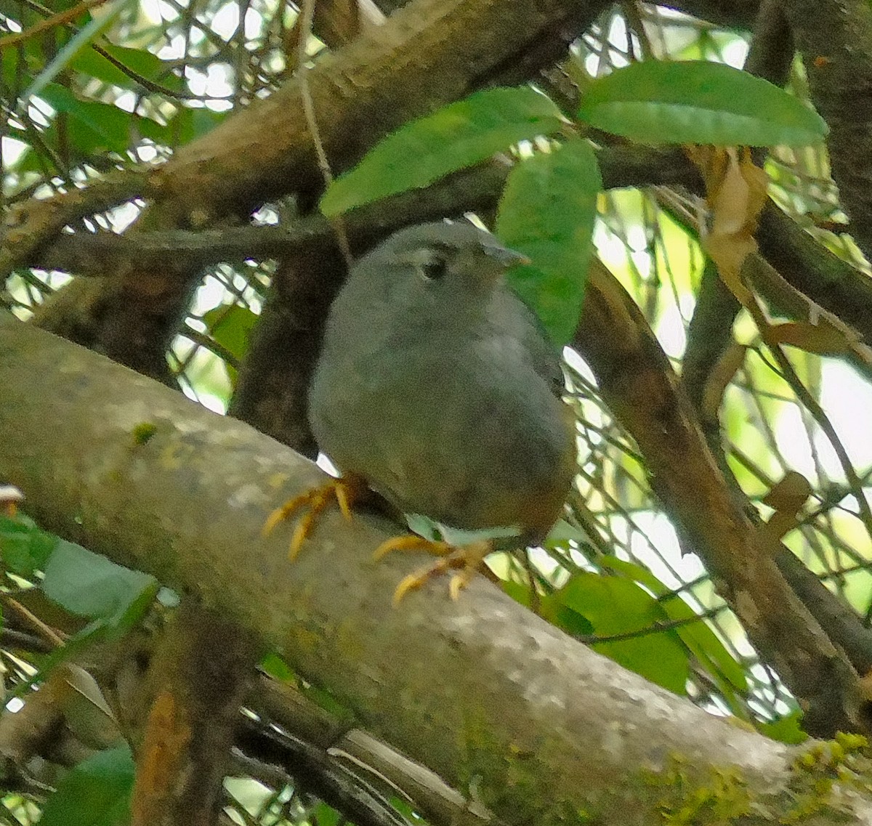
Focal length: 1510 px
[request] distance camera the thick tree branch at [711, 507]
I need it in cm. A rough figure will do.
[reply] 33 cm
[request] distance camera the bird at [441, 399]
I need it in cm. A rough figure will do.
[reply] 29 cm
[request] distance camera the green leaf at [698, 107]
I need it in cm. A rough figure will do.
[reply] 26 cm
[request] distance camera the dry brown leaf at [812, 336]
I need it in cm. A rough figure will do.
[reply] 29 cm
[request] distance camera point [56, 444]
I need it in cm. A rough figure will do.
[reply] 29 cm
